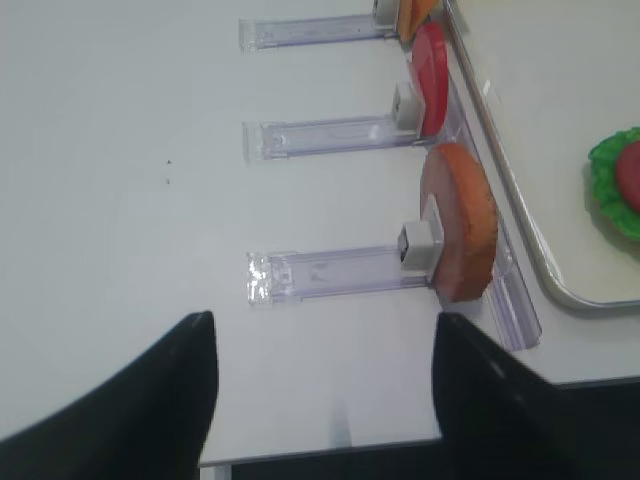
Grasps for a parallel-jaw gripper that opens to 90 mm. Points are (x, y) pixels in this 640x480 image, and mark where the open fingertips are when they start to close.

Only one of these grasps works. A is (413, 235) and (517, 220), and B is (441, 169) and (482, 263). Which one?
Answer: A

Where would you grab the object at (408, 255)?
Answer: [[403, 211], [519, 215]]

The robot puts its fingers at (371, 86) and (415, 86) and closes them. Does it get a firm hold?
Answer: No

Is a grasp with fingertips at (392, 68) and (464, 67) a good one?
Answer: Yes

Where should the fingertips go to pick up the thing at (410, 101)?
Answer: [[407, 77], [452, 75]]

